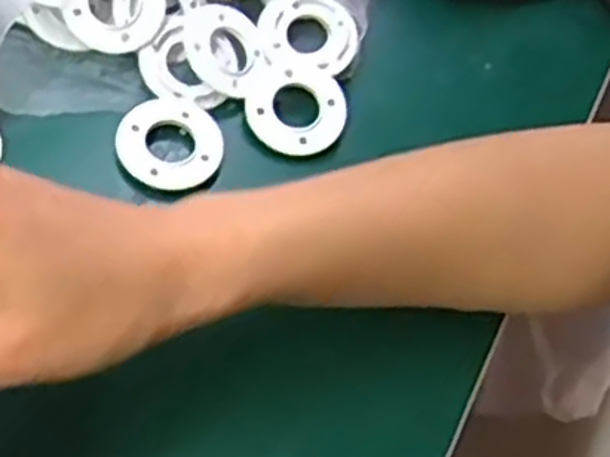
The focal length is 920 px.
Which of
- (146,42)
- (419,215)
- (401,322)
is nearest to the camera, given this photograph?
(419,215)

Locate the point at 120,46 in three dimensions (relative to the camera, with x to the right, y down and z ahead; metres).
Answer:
(-0.082, -0.080, 0.405)

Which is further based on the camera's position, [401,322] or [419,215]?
[401,322]

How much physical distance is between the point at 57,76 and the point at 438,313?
19.5cm

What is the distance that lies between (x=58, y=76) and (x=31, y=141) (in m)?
0.033

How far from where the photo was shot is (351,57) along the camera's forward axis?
424 millimetres

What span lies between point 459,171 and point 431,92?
11.9cm

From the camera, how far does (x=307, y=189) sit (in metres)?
0.330

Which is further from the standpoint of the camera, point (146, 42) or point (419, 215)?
point (146, 42)

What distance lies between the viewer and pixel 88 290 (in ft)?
0.874

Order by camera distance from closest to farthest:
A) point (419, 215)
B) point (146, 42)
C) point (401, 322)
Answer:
point (419, 215) < point (401, 322) < point (146, 42)

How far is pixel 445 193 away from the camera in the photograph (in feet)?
1.105

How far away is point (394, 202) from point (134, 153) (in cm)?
12.0

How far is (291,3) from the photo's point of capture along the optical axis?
432 mm

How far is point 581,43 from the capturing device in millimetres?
483

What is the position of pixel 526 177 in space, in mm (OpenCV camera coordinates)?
(82, -19, 346)

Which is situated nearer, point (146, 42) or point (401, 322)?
point (401, 322)

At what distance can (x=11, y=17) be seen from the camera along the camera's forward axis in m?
0.400

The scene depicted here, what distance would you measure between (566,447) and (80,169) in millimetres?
898

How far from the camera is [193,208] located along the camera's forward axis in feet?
1.004

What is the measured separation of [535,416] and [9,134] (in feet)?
2.923

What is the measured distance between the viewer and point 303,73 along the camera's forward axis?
418 mm

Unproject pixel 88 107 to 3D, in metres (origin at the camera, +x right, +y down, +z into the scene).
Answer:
(-0.095, -0.053, 0.401)
